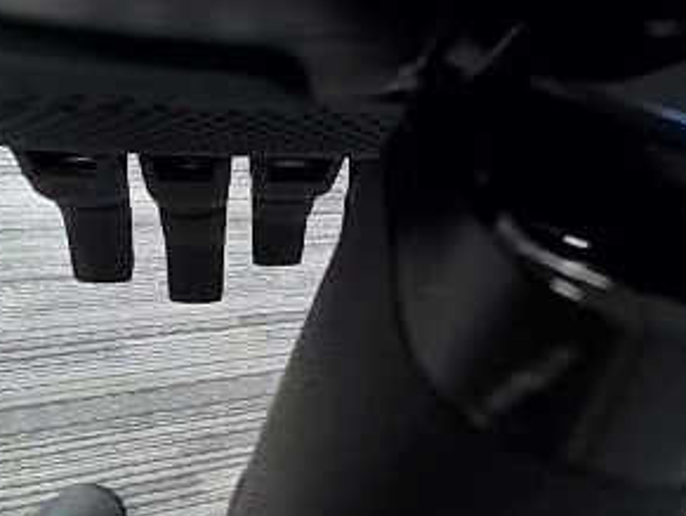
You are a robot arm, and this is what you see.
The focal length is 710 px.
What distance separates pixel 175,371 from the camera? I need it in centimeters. 61.1cm.
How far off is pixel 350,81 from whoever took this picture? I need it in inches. 2.5in.
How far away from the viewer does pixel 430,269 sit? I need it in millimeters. 61mm.
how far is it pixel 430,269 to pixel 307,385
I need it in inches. 0.9in.
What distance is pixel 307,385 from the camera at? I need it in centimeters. 7.6cm.
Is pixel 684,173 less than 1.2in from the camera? No.
